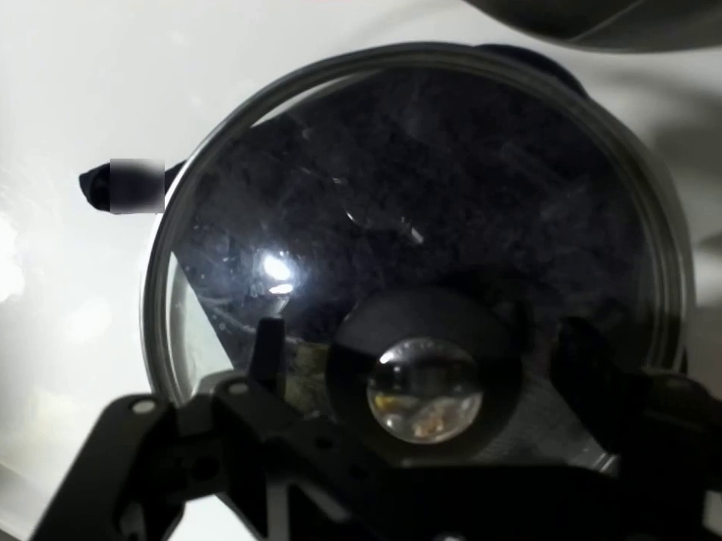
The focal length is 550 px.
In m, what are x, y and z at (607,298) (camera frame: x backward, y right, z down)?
(-0.203, 0.087, 0.010)

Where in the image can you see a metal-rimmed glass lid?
(421, 211)

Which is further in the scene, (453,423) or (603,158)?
(603,158)

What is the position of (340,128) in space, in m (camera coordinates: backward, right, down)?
(-0.189, -0.007, -0.049)

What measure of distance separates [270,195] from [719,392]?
19.2 cm

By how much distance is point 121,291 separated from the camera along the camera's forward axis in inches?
7.96

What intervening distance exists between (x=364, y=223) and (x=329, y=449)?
0.352ft

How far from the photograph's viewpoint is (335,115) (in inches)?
7.44

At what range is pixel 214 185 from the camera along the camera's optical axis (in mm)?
191

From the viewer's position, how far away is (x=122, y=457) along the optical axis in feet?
0.30

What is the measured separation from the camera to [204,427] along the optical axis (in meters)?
0.11

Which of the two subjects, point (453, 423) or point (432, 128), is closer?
point (453, 423)

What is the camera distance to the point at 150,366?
0.20 meters

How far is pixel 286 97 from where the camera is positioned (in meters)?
0.19

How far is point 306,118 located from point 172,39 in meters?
0.06

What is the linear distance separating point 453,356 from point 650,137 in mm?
131

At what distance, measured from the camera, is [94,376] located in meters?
0.20
